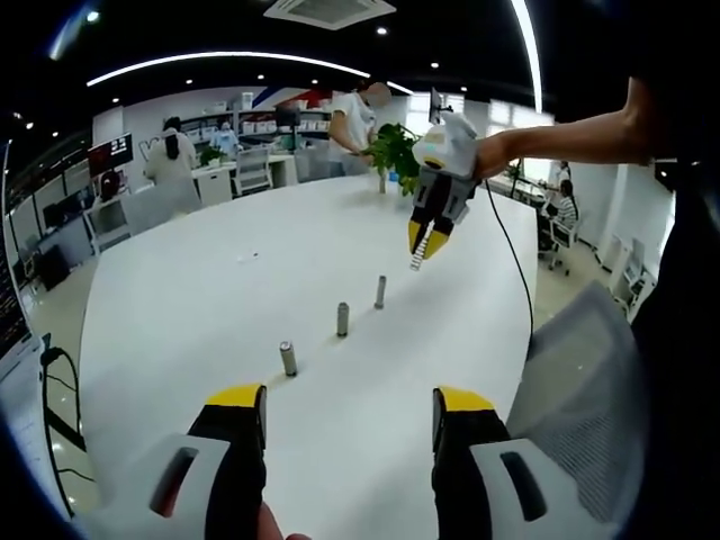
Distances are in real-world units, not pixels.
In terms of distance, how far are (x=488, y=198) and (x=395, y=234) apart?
1.11m

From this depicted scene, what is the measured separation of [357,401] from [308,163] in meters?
2.55

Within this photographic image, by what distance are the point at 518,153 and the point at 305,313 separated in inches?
16.36

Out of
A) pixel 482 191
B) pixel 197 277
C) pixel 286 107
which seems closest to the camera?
pixel 197 277

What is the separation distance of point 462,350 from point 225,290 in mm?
428

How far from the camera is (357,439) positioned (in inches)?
8.35

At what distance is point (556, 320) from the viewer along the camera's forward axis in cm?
30.1

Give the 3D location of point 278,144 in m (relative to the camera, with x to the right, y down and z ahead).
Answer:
(-1.634, -2.913, 4.302)

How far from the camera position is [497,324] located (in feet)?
1.20

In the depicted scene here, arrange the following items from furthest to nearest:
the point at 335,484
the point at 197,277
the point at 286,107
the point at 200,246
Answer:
the point at 286,107 > the point at 200,246 > the point at 197,277 > the point at 335,484

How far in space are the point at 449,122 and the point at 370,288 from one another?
1.018ft

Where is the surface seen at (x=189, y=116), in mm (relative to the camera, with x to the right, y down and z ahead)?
(-3603, -3585, 3291)

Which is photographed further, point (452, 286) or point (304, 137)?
point (304, 137)

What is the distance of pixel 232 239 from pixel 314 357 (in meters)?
0.47

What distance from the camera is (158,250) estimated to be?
1.780 feet

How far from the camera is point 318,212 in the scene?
79.7 centimetres

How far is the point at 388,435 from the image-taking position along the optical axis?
21.6cm

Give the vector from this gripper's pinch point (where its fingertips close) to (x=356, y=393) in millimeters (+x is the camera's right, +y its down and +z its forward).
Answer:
(-2, 75, 146)

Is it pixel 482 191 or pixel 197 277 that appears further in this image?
pixel 482 191

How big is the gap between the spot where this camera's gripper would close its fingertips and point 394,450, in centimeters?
15.1

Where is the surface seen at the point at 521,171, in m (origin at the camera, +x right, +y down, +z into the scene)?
(2.055, -1.350, 2.178)

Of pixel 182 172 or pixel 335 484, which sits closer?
pixel 335 484

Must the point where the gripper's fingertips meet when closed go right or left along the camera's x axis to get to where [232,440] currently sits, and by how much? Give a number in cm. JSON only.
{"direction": "left", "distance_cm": 4.5}

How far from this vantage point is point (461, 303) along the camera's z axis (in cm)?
41.4

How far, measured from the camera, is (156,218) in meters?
0.82

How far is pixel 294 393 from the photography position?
0.26 meters

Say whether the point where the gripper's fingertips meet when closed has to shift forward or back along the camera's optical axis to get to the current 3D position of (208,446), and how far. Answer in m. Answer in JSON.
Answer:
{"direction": "back", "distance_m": 0.064}
